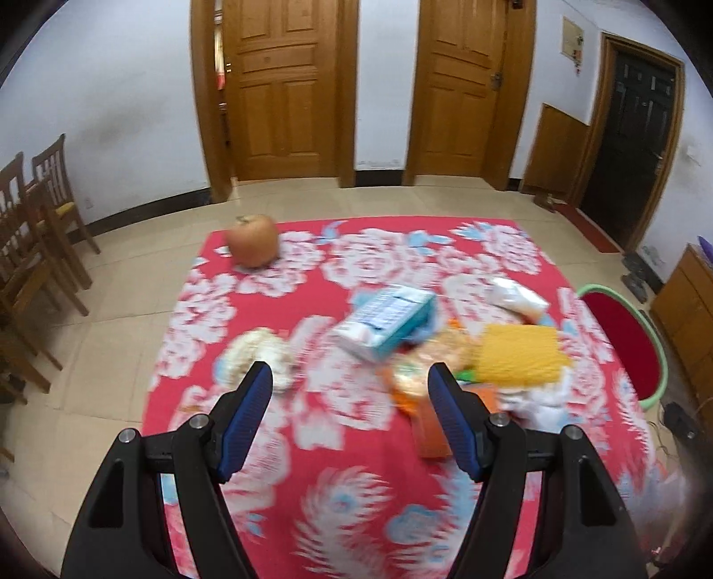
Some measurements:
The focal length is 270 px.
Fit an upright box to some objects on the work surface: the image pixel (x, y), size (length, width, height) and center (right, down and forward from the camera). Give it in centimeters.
1. blue and white box: [372, 332]; [9.0, 5.3, 3.5]; [2.7, 3.1, 25.1] cm

